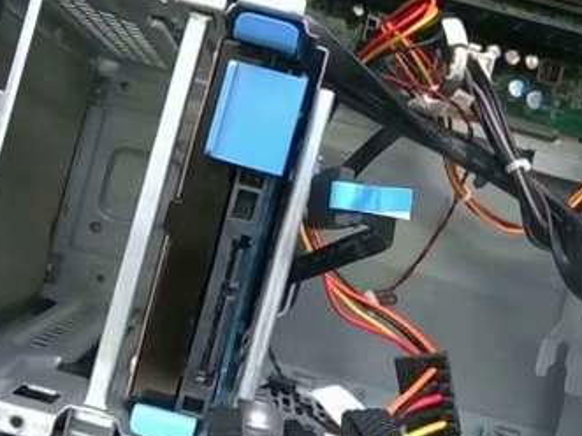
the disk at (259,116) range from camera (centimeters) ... 18.1
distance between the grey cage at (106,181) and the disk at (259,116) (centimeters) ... 17.1
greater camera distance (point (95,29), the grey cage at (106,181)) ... grey cage at (106,181)
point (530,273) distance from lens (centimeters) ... 34.7
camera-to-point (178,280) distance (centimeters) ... 18.6
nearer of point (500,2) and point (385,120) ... point (385,120)
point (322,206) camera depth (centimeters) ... 16.3
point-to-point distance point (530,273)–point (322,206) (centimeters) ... 21.5
